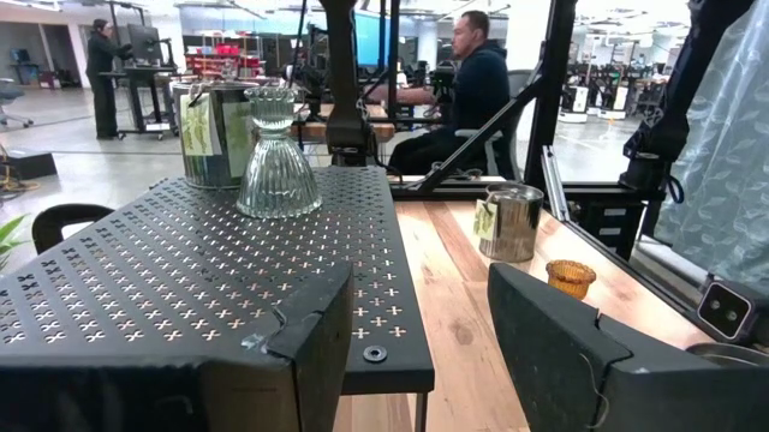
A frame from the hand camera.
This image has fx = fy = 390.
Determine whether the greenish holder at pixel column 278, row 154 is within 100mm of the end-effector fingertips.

No.

